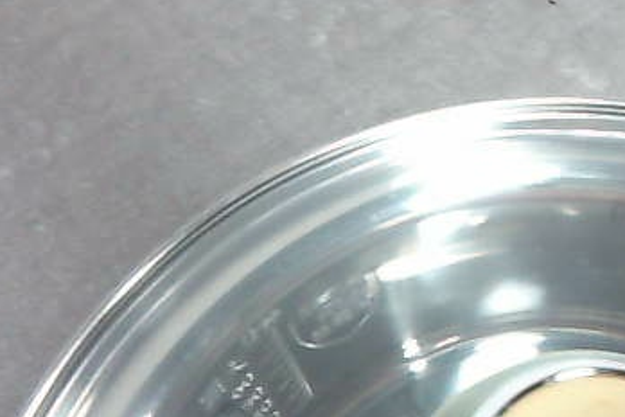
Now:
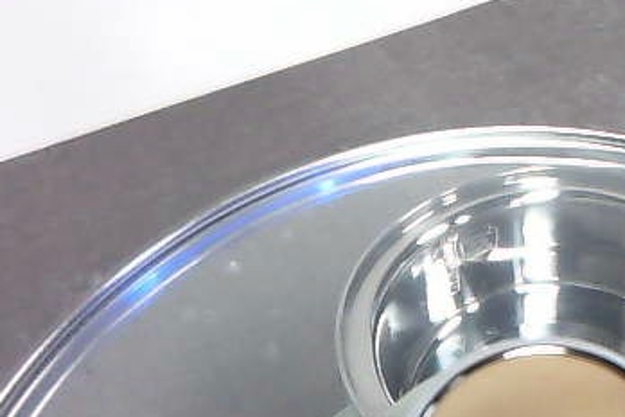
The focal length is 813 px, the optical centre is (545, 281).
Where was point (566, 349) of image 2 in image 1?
moved
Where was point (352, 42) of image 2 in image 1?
out of view
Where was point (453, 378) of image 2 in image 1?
moved
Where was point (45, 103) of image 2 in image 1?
out of view
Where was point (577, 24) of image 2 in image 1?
out of view
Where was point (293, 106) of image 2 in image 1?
out of view
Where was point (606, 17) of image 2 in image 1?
out of view
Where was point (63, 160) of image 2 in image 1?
out of view
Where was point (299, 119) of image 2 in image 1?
out of view
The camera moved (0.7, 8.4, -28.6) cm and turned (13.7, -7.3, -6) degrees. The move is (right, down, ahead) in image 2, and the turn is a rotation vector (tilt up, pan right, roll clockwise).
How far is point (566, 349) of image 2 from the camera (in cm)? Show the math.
Same point in image 1: it moved, so can't triangulate
Depth by eye ≈ 11.8 cm
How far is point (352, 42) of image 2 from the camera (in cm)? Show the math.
Same point in image 1: out of view, so can't triangulate
Depth by eye ≈ 86.8 cm
